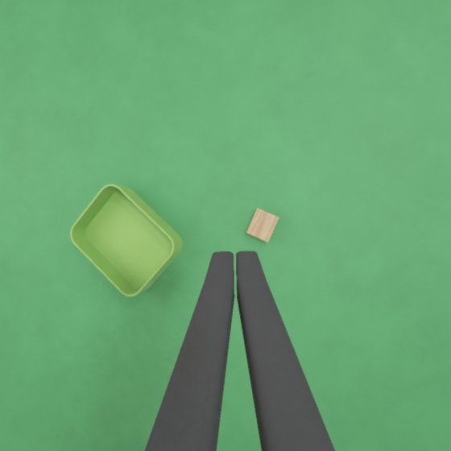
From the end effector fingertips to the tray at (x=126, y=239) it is thirty centimetres.
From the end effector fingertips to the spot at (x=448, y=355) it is thirty-four centimetres.
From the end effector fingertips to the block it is twenty-two centimetres.
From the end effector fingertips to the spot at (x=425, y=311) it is thirty-one centimetres.
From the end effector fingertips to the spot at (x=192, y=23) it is thirty-seven centimetres.
